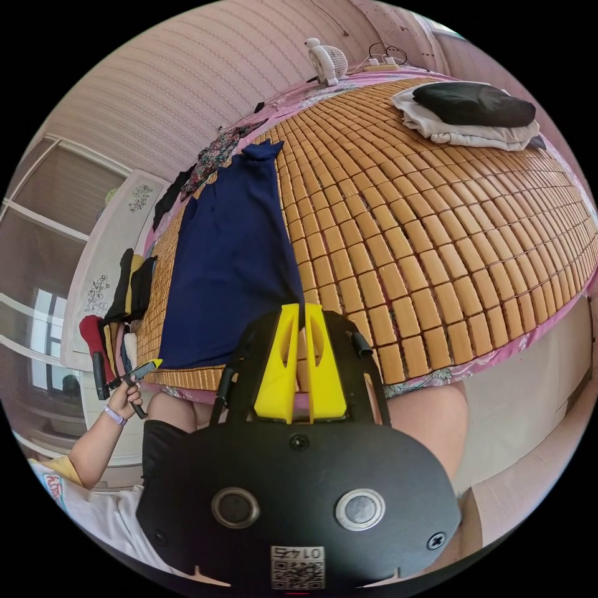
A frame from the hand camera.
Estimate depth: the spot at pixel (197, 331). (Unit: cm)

30.4

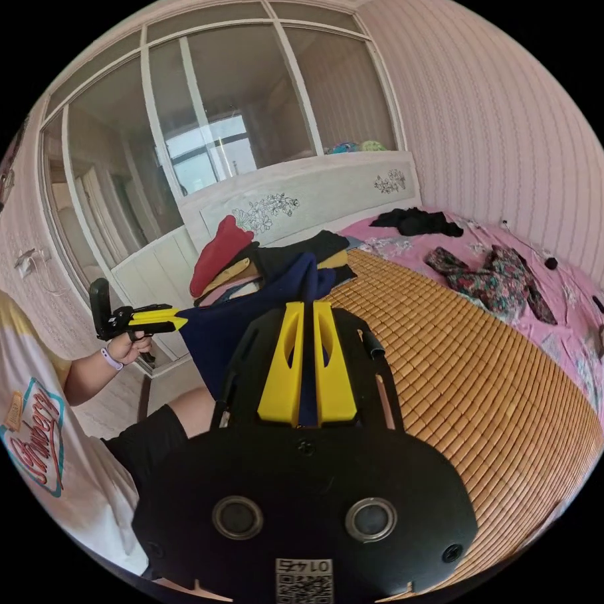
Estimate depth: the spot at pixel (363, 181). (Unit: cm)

109.9

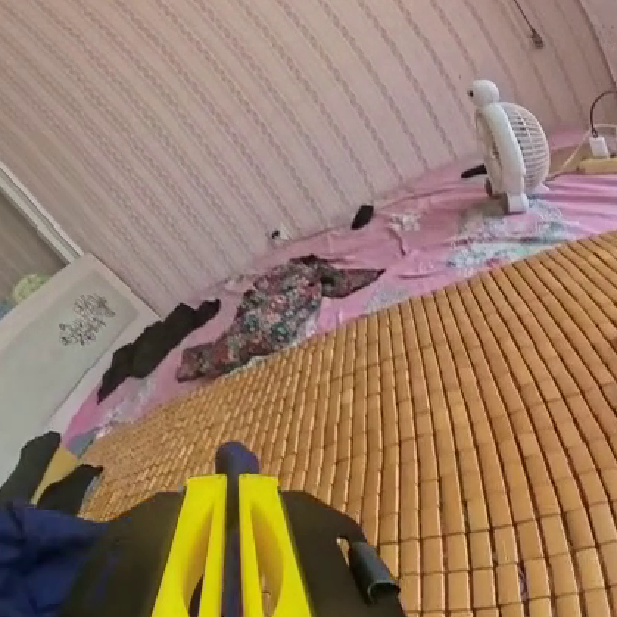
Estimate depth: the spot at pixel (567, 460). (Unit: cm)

35.8

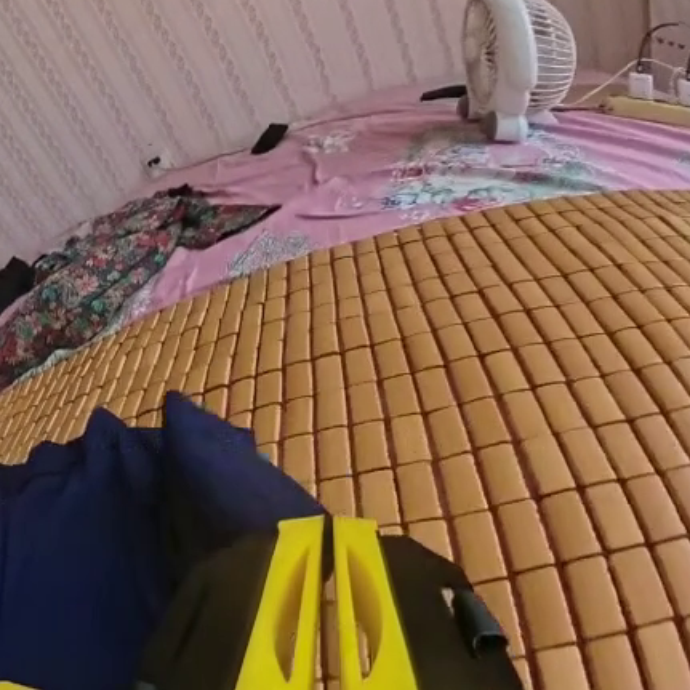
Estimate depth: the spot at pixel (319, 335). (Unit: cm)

36.5

